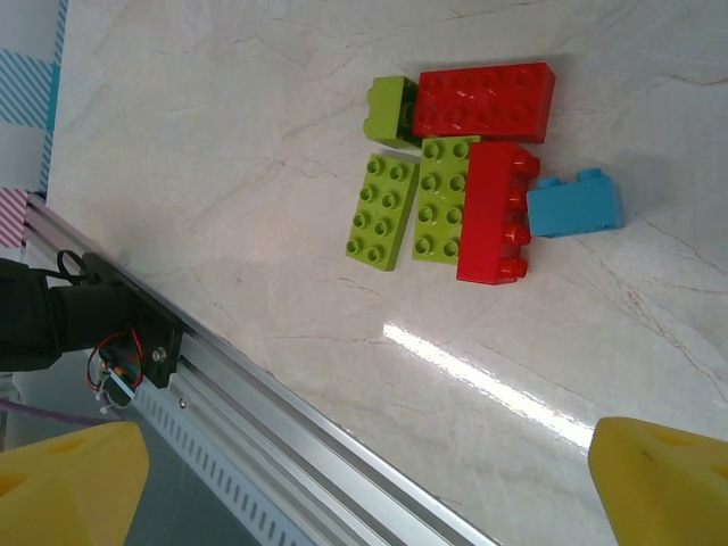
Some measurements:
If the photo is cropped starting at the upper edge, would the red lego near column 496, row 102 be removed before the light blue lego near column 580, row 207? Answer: yes
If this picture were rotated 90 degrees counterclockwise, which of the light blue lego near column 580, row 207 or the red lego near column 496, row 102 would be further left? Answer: the red lego
